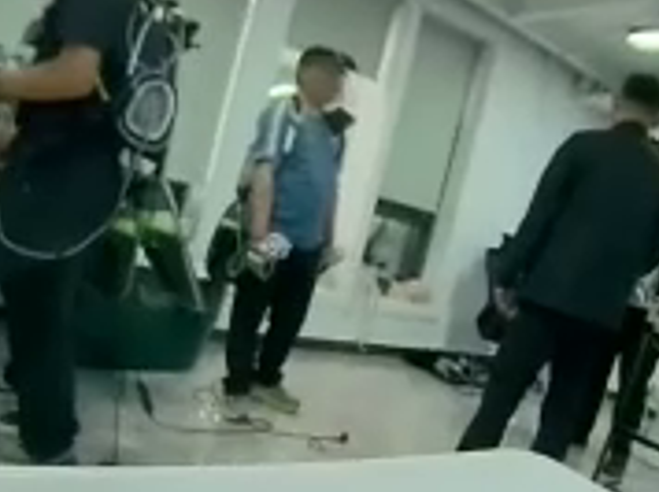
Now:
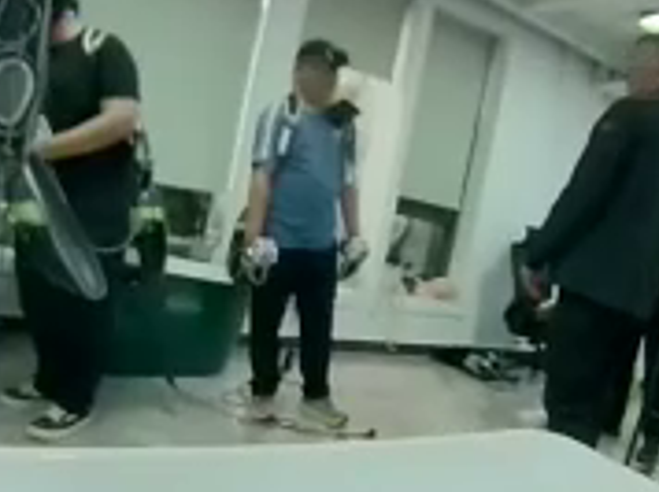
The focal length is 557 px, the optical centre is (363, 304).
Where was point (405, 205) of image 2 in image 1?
[382, 205]
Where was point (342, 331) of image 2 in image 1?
[314, 329]
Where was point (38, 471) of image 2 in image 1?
[36, 480]
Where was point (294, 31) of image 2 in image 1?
[281, 24]
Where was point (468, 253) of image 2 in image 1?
[443, 257]
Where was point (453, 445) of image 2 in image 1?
[440, 466]
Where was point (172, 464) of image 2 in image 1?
[162, 485]
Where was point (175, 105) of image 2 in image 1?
hidden
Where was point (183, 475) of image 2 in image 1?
out of view
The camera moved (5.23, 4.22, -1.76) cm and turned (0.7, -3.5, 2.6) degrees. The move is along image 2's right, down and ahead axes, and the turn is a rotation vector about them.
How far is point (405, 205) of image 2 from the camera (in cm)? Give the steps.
Same point in image 1: (382, 205)
Lens distortion: small
Without the rotation = (382, 205) rotated by (-0.7, 3.5, -2.6) degrees = (412, 210)
Parallax in x = 412 − 405 = 7 px, too small to triangulate
Depth ≈ 410.3 cm
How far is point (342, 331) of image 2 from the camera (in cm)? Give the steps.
Same point in image 1: (314, 329)
Lens distortion: small
Without the rotation = (314, 329) rotated by (-0.7, 3.5, -2.6) degrees = (349, 337)
Parallax in x = 349 − 342 = 7 px, too small to triangulate
Depth ≈ 389.7 cm
